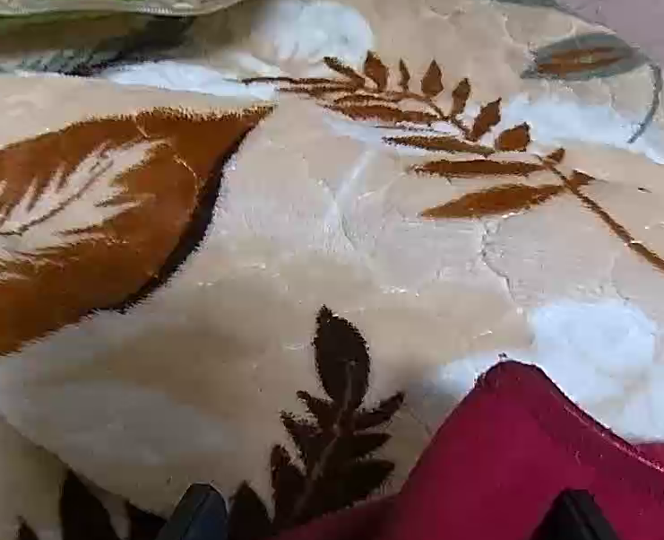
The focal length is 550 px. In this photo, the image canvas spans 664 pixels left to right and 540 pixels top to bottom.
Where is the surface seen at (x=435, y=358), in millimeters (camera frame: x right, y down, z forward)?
(30, 26, 158)

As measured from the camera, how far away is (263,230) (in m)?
0.168

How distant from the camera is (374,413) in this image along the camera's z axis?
0.472ft

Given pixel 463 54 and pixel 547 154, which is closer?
pixel 547 154

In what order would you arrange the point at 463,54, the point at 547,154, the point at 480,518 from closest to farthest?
the point at 480,518, the point at 547,154, the point at 463,54

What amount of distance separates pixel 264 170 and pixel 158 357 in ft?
0.216

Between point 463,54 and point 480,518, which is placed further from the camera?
point 463,54

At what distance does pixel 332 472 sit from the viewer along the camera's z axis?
127mm

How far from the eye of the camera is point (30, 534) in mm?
112

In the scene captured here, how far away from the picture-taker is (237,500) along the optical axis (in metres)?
0.118

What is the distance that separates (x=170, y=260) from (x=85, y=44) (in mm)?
142

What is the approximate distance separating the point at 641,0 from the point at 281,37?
18.8 cm

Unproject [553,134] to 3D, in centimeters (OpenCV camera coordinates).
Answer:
(10.5, -7.0, 25.0)

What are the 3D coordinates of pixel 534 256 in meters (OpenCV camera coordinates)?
(0.063, -0.006, 0.165)

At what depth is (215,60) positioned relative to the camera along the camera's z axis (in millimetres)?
245

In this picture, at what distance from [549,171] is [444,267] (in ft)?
0.179

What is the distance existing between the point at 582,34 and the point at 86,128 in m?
0.232

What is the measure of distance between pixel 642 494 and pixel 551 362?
0.201ft

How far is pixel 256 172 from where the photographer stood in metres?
0.169

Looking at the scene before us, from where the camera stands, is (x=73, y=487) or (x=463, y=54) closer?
(x=73, y=487)

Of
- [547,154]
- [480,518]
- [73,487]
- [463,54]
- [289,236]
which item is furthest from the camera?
[463,54]

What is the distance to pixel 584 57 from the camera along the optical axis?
24.7 cm

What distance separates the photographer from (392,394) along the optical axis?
149 millimetres
